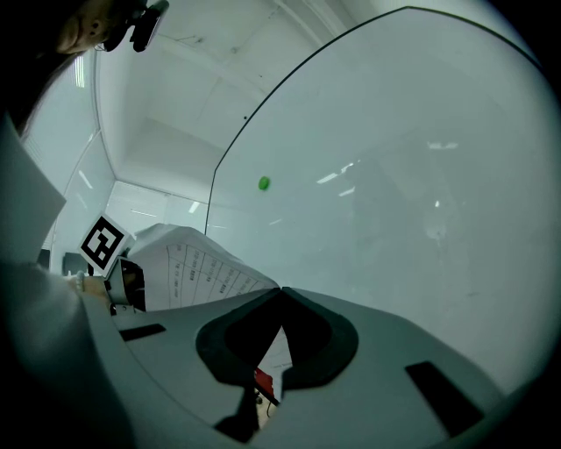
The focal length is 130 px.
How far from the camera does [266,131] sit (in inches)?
13.04

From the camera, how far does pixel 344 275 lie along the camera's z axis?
0.410 feet

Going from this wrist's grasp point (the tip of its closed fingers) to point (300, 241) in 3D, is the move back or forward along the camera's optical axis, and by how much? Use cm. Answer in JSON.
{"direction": "forward", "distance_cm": 7.2}

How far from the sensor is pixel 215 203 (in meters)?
0.610

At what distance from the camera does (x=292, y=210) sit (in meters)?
0.201

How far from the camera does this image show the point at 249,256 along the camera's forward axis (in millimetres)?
272

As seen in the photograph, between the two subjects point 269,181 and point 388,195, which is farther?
point 269,181

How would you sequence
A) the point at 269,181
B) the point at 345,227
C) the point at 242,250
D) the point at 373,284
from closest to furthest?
the point at 373,284 → the point at 345,227 → the point at 269,181 → the point at 242,250

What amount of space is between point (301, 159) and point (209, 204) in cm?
68.3

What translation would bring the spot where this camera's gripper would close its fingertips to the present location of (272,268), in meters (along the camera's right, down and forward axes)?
(-0.008, 0.022, 0.105)

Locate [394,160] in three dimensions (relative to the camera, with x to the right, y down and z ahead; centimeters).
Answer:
(11.4, -6.4, 10.2)

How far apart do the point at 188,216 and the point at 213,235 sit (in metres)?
2.391

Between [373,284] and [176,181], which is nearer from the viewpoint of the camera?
[373,284]

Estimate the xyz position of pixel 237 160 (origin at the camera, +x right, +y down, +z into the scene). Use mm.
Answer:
(-166, -239, 466)

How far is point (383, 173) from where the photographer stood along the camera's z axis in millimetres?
110

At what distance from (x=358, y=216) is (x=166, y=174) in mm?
3230

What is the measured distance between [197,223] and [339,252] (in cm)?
291.7

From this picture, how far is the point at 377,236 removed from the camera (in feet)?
0.356

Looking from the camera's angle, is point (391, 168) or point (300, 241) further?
point (300, 241)

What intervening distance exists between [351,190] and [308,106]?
21.7 cm

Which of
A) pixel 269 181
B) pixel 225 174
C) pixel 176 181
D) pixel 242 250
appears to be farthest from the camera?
pixel 176 181

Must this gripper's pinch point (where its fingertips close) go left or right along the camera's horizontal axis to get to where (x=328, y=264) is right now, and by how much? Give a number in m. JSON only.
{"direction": "right", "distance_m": 0.060}

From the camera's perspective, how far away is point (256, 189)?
11.91 inches

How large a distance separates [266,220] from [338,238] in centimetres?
14.5

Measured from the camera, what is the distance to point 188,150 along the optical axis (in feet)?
7.824

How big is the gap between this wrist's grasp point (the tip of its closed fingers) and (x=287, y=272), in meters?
0.082

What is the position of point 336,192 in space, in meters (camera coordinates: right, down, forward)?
(0.066, -0.037, 0.150)
